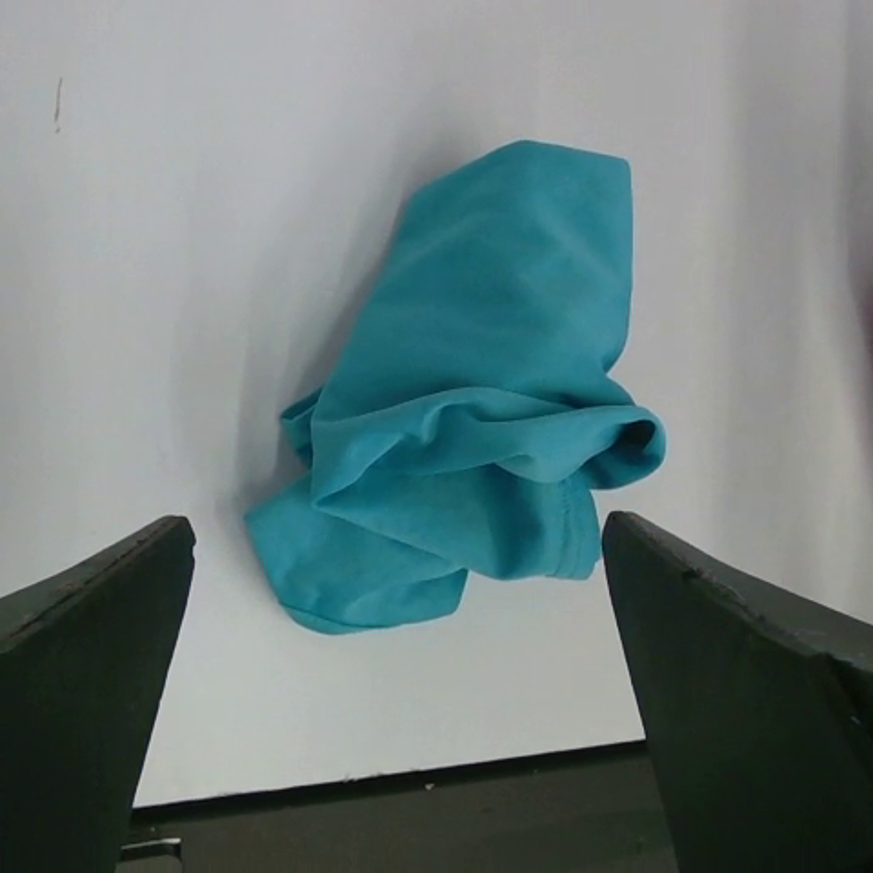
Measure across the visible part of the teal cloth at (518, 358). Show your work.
Physical size: about 26.0 cm
Opposite edges: (355, 631), (629, 175)
Apparent size = sqrt((629 - 355)^2 + (631 - 175)^2) = 532 px
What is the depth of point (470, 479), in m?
0.33
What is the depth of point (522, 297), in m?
0.30
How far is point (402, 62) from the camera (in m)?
0.39
